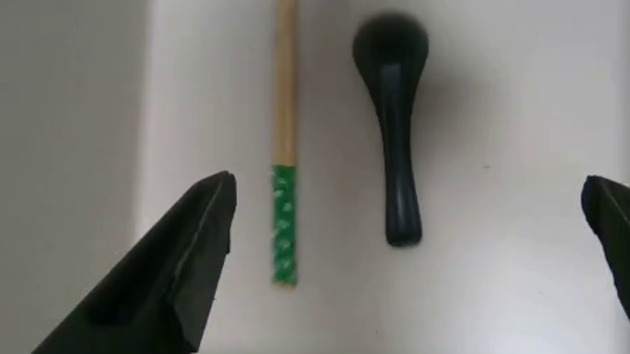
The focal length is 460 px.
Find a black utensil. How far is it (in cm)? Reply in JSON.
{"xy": [391, 37], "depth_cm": 28.6}
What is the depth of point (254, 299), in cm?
29.8
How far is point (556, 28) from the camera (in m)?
0.286
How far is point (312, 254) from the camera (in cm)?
29.7
